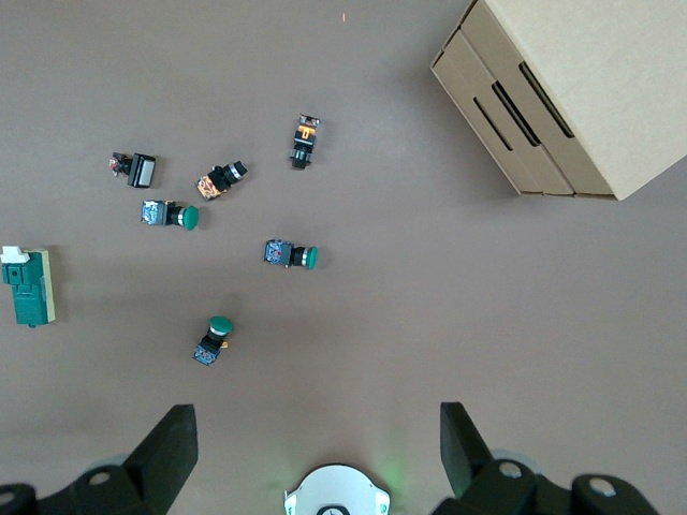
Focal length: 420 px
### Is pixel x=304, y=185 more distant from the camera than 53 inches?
no

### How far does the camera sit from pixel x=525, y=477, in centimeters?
It's about 10.1 centimeters away.

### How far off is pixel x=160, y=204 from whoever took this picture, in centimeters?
Maybe 63.4 centimeters.

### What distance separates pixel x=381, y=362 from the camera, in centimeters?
70.4 centimeters.

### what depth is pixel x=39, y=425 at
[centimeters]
About 73.4 centimeters from the camera.

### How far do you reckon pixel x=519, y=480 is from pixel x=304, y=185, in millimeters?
My estimate is 589 millimeters.

